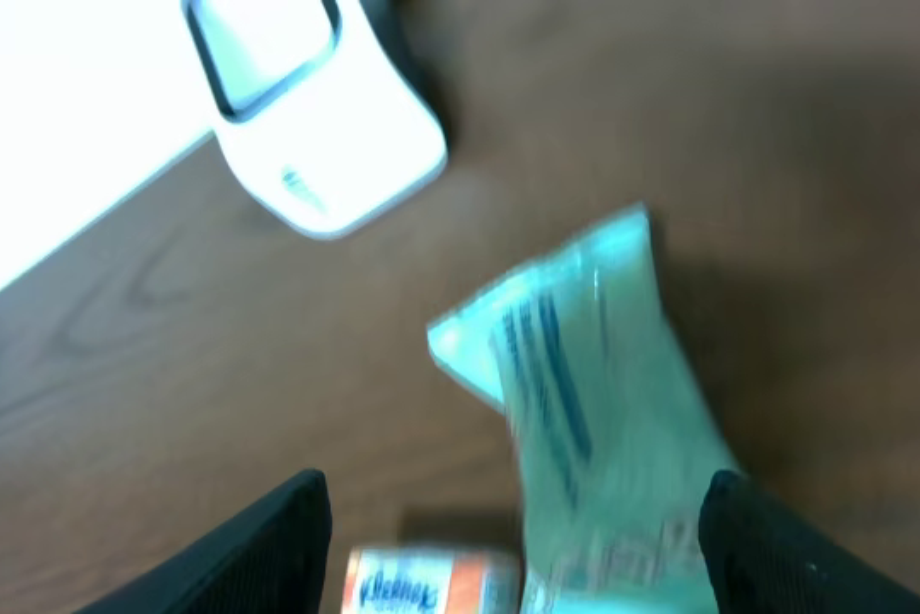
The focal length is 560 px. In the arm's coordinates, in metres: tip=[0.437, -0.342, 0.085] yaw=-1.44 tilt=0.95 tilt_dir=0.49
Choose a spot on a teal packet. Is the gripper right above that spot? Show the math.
Teal packet: at (561, 347)
Going straight down, the gripper lands at: (597, 518)
Gap right in the image ≈ -0.009 m
Gap up in the image ≈ 0.048 m
Image right, in the arm's axes = (cos(yaw), sin(yaw)) = (cos(-1.44), sin(-1.44)) = (0.130, -0.991)
Image up, in the arm's axes = (-sin(yaw), cos(yaw)) = (0.991, 0.130)
Move = gap right · image right + gap up · image up = -0.009 · (0.130, -0.991) + 0.048 · (0.991, 0.130) = (0.046, 0.015) m
Target = tip + move = (0.437, -0.342) + (0.046, 0.015) = (0.483, -0.327) m
Length of the move = √(0.046² + 0.015²) = 0.048 m
Lined up (within 0.02 m)? 0.048 ≥ 0.02, so no
